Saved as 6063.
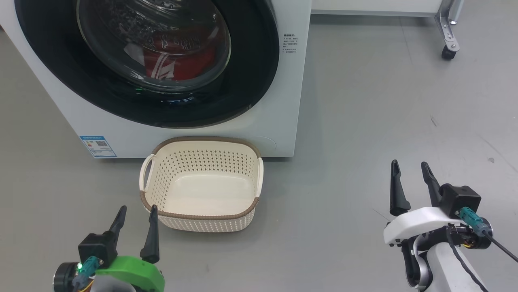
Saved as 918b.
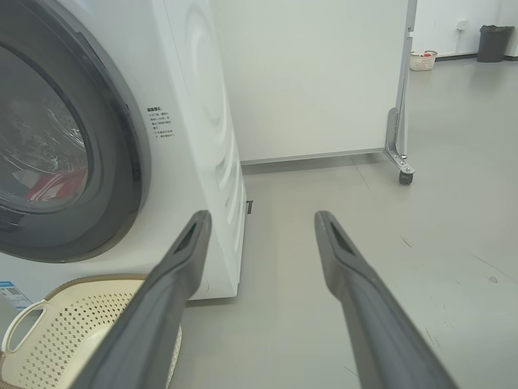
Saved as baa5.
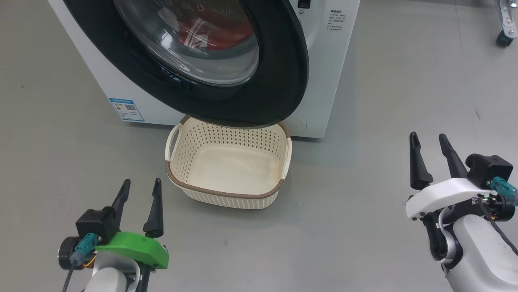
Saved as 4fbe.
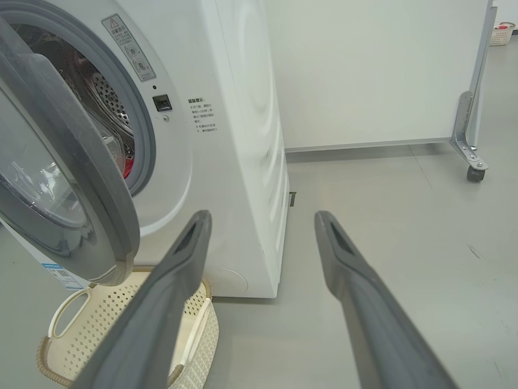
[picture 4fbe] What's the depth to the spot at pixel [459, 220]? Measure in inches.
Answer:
21.6 in
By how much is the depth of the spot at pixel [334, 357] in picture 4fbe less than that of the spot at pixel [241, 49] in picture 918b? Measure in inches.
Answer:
14.1 in
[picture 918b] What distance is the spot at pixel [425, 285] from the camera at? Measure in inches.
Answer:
18.0 in
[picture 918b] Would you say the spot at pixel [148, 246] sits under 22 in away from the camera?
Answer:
Yes
